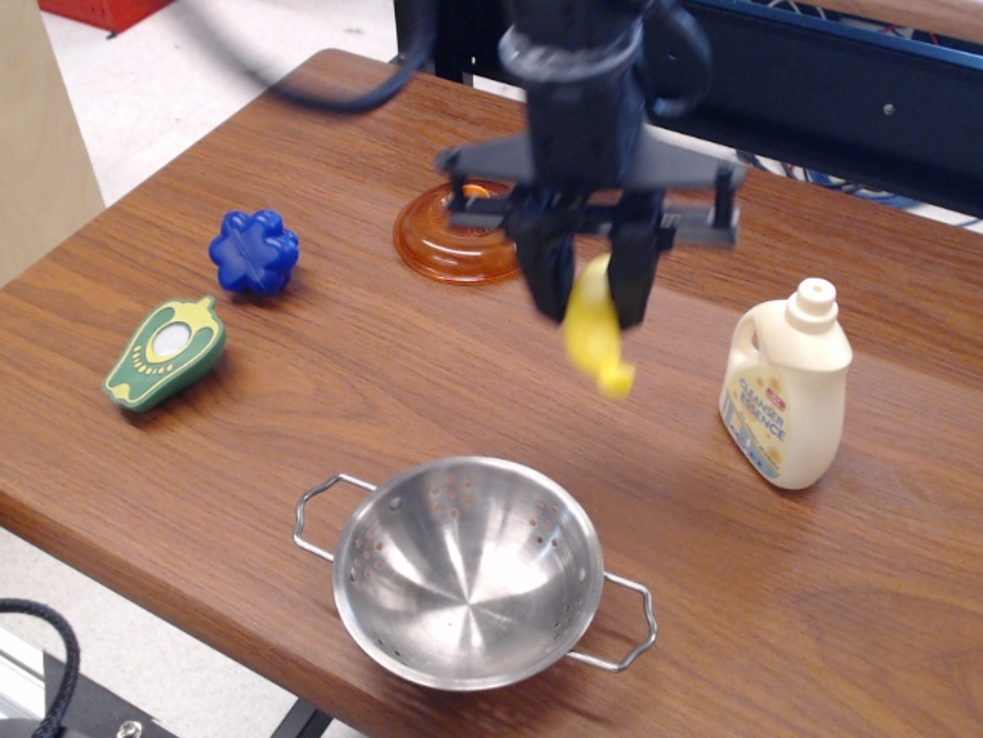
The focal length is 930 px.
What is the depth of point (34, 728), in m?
0.257
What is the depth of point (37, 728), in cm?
25.7
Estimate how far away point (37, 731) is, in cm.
25.6
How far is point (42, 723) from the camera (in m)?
0.258
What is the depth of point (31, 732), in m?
0.256
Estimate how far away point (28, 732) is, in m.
0.256
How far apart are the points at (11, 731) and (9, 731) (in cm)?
0.0
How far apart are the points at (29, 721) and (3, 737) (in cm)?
0.7
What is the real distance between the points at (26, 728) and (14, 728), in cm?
0.3
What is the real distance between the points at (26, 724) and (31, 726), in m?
0.001
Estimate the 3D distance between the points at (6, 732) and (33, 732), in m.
0.007
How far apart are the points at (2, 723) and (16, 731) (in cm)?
0.5
